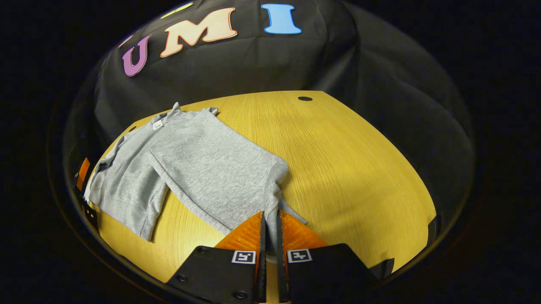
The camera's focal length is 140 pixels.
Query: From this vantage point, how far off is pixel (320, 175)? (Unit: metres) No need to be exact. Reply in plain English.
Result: Pixel (320, 175) sits 0.20 metres from the camera.
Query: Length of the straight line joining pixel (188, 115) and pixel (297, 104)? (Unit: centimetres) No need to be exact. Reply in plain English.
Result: The distance from pixel (188, 115) to pixel (297, 104) is 37 centimetres.
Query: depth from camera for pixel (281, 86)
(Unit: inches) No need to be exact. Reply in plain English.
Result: The camera is separated from pixel (281, 86) by 22 inches.
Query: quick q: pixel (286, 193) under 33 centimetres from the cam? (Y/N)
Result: Y
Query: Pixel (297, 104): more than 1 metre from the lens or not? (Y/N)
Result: N
